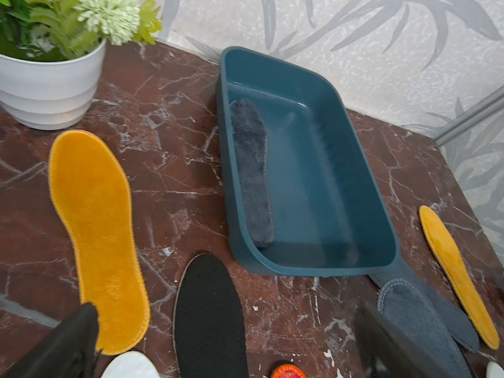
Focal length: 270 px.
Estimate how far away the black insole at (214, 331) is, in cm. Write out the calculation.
Actual span ≈ 7.7 cm
Edge pixels: (173, 337), (244, 328)
Apparent span = √((244 - 173)² + (337 - 328)²) = 72 px
Depth = focal length × actual span / apparent span = 270 × 7.7 / 72 = 28.9 cm
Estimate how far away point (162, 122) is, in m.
0.403
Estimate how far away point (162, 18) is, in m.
0.497
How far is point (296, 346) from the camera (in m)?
0.319
